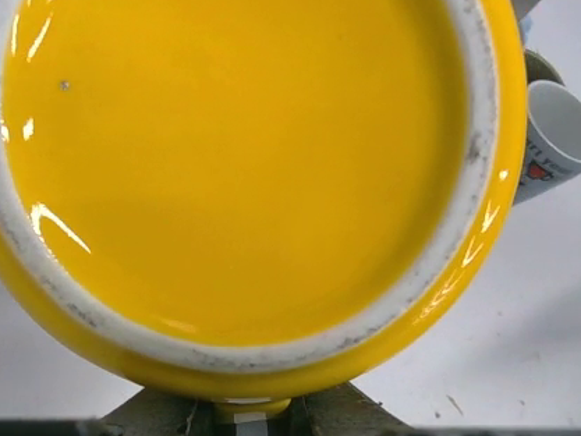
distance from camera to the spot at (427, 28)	3.3 in.
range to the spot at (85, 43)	3.2 in.
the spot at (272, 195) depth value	3.2 in.
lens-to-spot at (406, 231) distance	3.2 in.
